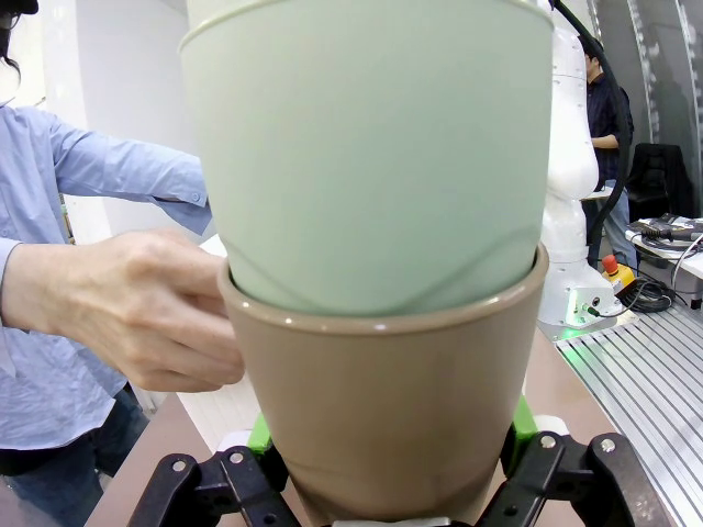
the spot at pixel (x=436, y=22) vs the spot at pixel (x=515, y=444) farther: spot at pixel (x=515, y=444)
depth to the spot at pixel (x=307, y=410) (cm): 7.7
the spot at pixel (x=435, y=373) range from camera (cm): 6.9
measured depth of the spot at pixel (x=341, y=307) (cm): 6.8
